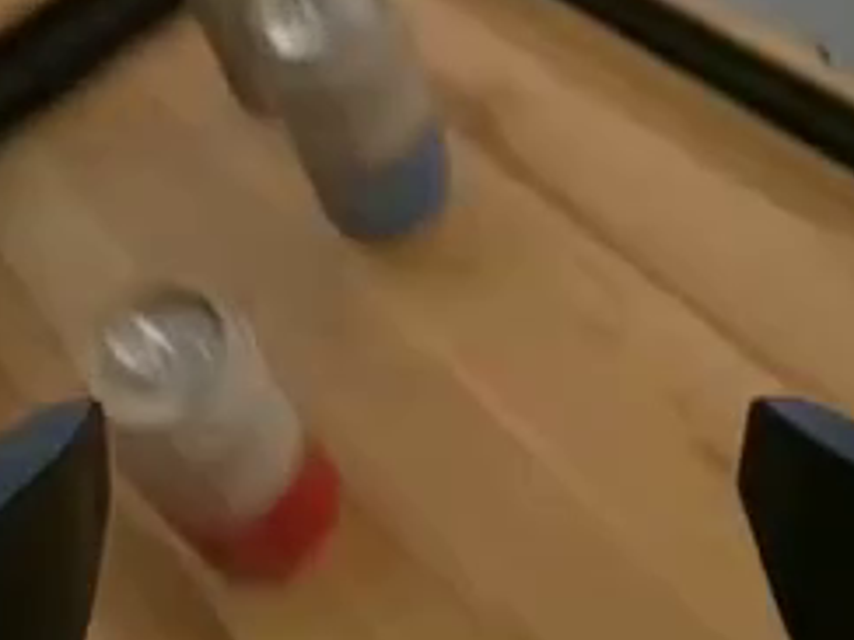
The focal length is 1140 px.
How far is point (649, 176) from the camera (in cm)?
51.1
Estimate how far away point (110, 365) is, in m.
0.374
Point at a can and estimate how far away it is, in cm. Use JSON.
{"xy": [222, 459], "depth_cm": 37.2}
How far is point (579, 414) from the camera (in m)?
0.451
